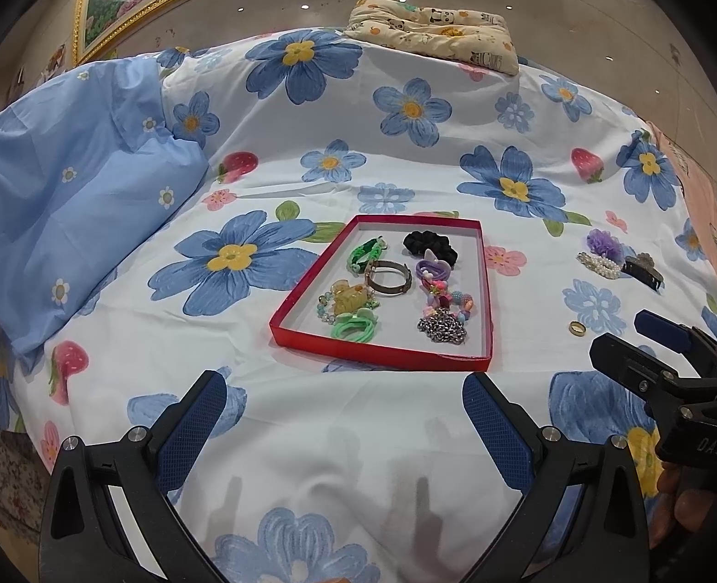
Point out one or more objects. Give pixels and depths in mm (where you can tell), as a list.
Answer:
- gold ring [577,328]
- silver chain [443,328]
- bangle [388,276]
- shallow red tray [291,333]: 264 mm
- black scrunchie [429,245]: 387 mm
- light blue pillow [68,211]

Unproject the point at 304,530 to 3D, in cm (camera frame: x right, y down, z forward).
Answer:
(-2.9, 13.7, 11.7)

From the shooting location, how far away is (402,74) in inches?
19.62

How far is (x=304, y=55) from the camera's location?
0.470 metres

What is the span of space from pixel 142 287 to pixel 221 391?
0.391 metres

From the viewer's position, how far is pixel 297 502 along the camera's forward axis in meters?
0.130

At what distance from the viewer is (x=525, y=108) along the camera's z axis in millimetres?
514

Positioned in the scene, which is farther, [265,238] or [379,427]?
[265,238]

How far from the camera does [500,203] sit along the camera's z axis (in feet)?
1.663

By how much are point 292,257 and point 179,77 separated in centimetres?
69.7

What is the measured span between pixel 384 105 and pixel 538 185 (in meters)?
0.411

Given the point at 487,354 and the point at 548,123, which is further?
the point at 548,123

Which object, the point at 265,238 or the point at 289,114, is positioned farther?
the point at 289,114

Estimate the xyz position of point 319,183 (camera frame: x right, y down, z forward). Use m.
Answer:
(-0.081, -0.229, 0.564)

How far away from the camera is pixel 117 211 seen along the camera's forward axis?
0.393 m

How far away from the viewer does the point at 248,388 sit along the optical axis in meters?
0.186

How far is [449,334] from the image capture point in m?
0.267

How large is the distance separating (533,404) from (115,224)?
2.220ft
